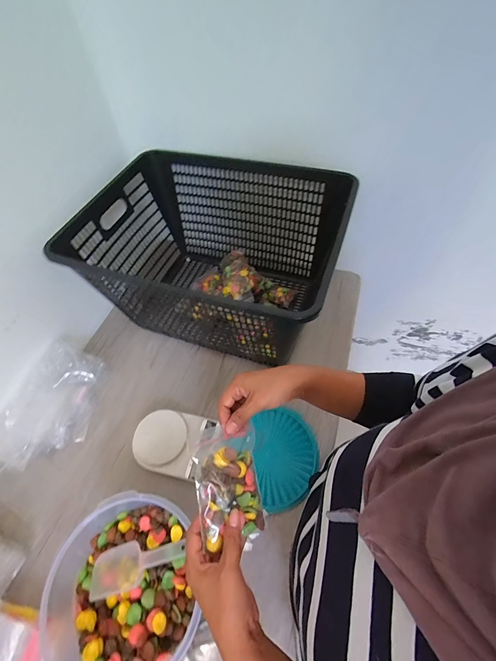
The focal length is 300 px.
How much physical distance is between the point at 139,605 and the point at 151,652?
0.052 metres

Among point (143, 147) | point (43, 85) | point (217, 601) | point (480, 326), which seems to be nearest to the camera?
point (217, 601)

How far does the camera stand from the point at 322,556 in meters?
0.264

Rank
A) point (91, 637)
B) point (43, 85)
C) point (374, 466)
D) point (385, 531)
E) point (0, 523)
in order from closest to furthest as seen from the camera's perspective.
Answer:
point (385, 531), point (374, 466), point (91, 637), point (0, 523), point (43, 85)

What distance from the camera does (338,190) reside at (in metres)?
0.691

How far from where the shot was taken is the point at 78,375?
0.704 metres

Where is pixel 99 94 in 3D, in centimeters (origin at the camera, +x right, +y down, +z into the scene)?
(-33.8, -53.8, 69.1)

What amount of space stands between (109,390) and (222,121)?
68.9 cm

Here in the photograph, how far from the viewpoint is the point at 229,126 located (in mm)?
695

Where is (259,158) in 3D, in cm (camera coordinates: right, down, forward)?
(2.9, -42.8, 75.4)

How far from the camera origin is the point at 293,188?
72.9cm

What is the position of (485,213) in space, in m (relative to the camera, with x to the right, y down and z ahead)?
(0.493, -0.244, 0.628)

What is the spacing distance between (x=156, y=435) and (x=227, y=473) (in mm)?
302

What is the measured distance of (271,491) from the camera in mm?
598

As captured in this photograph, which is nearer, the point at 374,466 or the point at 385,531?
the point at 385,531

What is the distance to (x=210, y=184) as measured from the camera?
0.794m

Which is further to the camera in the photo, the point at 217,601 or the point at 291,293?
the point at 291,293

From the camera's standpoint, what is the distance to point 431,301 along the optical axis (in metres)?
0.954

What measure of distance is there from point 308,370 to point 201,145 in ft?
2.287

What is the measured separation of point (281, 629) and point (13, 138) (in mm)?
1128

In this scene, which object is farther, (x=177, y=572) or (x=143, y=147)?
(x=143, y=147)

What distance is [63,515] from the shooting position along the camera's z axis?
0.614 meters

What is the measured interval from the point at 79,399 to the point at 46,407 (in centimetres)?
6.4
